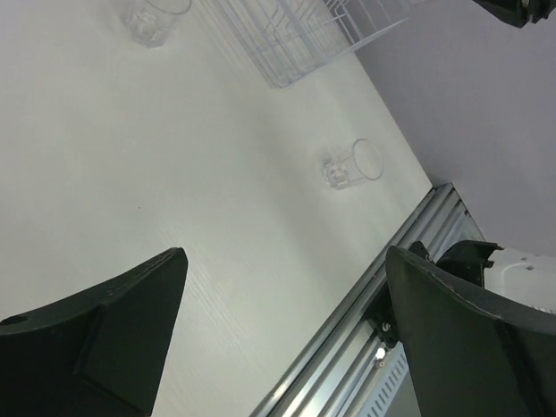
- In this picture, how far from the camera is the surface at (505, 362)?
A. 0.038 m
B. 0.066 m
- B.
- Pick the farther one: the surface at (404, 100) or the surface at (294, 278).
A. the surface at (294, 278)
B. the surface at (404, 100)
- B.
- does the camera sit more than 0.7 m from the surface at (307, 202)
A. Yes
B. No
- B.
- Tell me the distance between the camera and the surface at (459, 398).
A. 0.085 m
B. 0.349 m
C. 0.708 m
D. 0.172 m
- A.
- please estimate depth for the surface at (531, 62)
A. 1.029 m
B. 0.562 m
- B.
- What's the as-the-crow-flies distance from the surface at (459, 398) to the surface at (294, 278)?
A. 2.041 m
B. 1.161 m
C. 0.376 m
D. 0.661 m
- C.
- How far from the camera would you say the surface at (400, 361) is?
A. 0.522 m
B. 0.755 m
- A.
